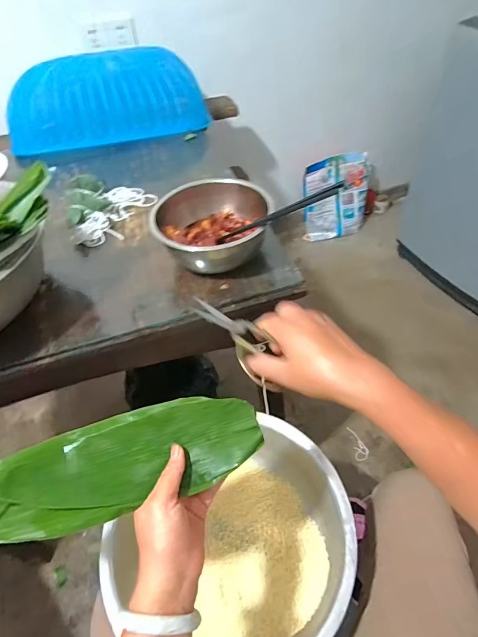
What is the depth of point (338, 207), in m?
1.759
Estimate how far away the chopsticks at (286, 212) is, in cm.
55.4
